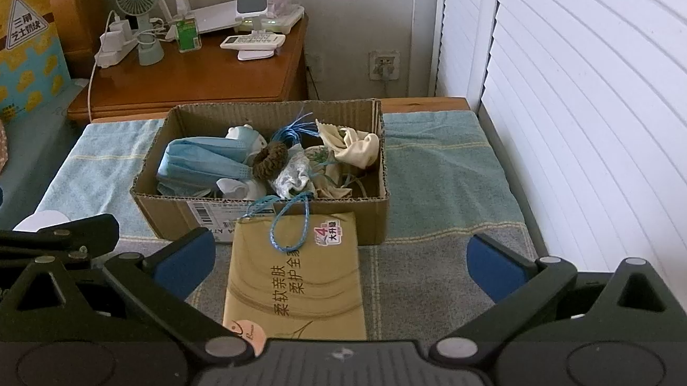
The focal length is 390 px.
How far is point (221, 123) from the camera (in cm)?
41.6
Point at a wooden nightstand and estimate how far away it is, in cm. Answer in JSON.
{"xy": [209, 77], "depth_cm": 71.1}
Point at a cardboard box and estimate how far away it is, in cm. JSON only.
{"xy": [172, 209], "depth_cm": 31.3}
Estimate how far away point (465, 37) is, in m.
0.714
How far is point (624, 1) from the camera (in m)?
0.204
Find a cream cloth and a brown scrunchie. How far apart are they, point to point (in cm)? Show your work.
Cream cloth: pixel (354, 146), depth: about 34.6 cm
Brown scrunchie: pixel (270, 160), depth: about 33.8 cm
Offset in the image plane: about 7.3 cm
Depth offset = 34.6 - 33.8 = 0.8 cm
Straight-line distance = sqrt(offset in the image plane^2 + depth offset^2) = sqrt(7.3^2 + 0.8^2) = 7.3 cm
